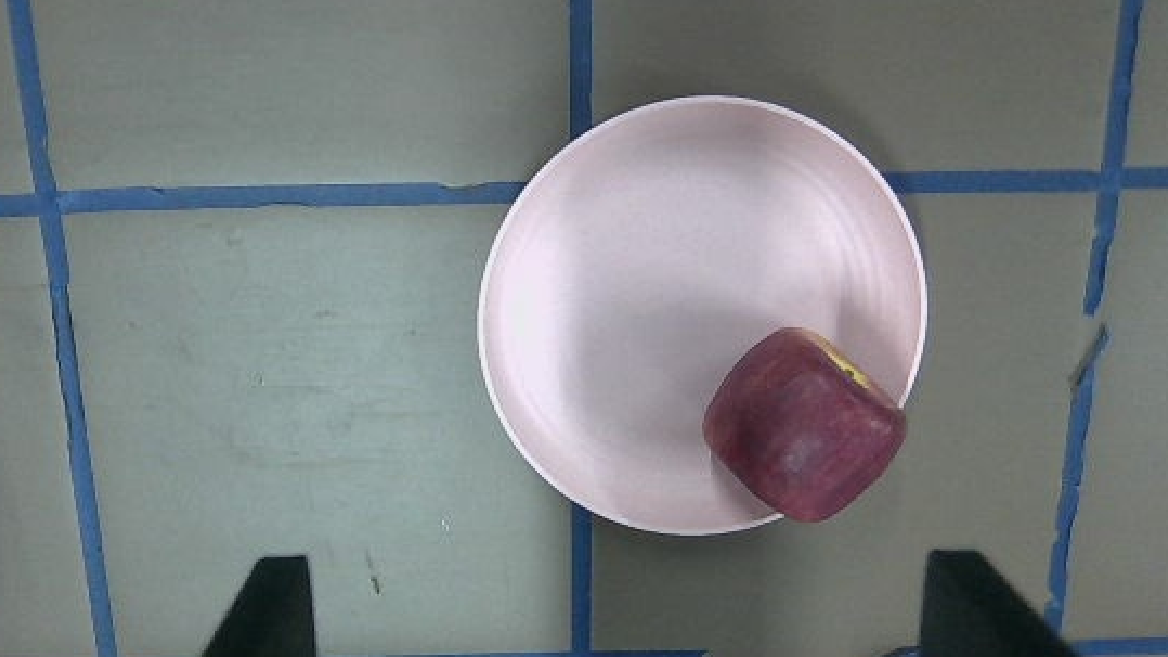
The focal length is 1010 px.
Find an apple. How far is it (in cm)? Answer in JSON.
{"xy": [800, 423], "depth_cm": 40.5}
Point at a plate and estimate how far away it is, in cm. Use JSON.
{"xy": [694, 226], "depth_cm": 45.5}
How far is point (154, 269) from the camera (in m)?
0.461
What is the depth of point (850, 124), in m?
0.450
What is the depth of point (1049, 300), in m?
0.472
